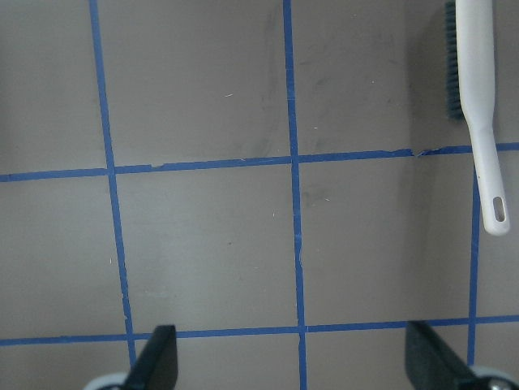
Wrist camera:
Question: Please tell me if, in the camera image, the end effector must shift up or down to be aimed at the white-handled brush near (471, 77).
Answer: Move the hand up.

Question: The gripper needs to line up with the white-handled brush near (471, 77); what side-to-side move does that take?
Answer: Roughly 8.8 inches to the right.

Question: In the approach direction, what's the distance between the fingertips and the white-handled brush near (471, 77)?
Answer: Roughly 11.1 inches.

